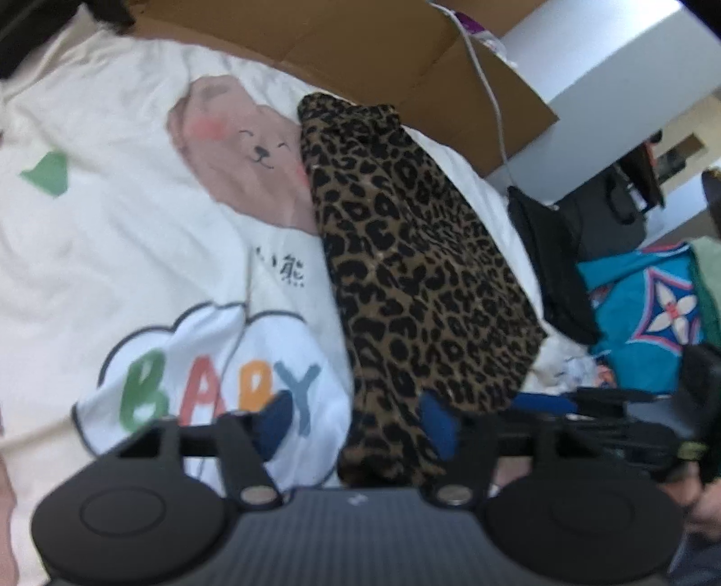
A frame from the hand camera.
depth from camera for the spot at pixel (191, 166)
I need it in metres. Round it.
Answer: Approximately 0.22 m.
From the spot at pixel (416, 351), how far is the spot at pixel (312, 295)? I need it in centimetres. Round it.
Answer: It comes to 9 cm.
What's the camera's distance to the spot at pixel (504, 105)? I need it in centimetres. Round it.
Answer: It's roughly 44 cm from the lens.
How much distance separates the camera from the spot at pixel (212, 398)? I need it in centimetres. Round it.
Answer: I'd estimate 17 cm.
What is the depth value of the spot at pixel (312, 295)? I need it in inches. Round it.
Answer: Approximately 9 in.
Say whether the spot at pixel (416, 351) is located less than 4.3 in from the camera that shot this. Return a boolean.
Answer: false
